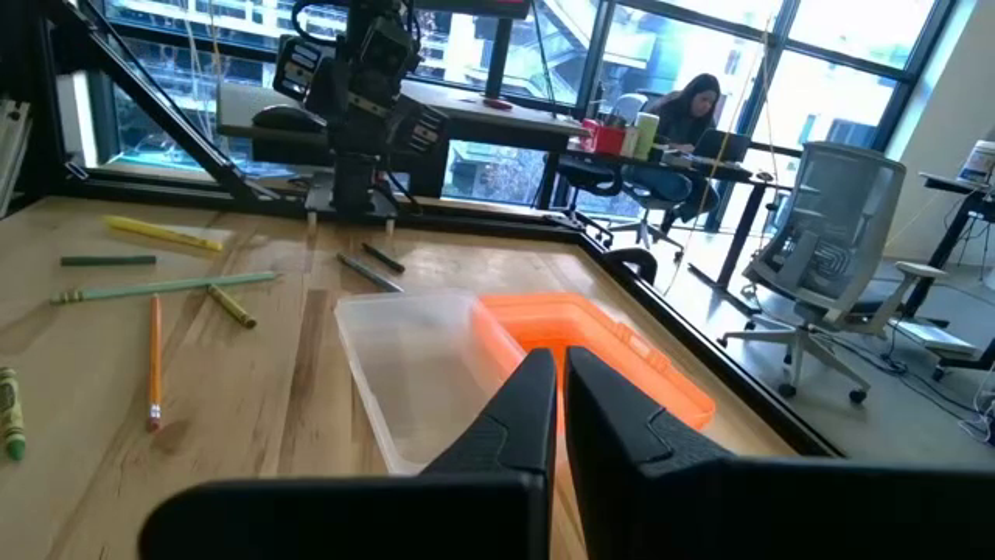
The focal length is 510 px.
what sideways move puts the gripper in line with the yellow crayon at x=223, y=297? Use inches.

About 10.5 in to the left.

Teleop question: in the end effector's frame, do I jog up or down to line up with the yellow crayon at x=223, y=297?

Move down.

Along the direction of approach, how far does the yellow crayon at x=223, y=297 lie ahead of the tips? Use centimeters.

About 32.4 cm, forward only.

